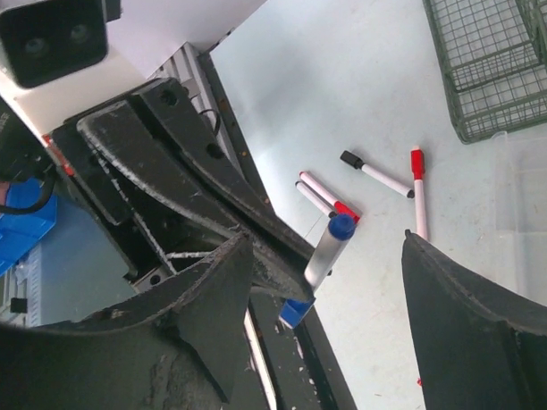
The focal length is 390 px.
1. Assuming identical actual sizes, which would cover fewer pixels: the red marker seen at column 332, row 197 or the blue-capped marker seen at column 340, row 231?
The red marker
2. Answer true or false: in the wrist camera view, the gripper is to the right of the red-capped marker seen at column 416, row 155.
False
3. If the red-capped marker seen at column 416, row 155 stays put and the red marker seen at column 332, row 197 is nudged so they separate, which way is the red marker seen at column 332, row 197 nudged, right or left, as the camera sees it?
Left
4. If the camera's far clipping plane were pulled steadily inward, which of the red marker seen at column 332, row 197 or the blue-capped marker seen at column 340, row 231 would get clipped first?
The red marker
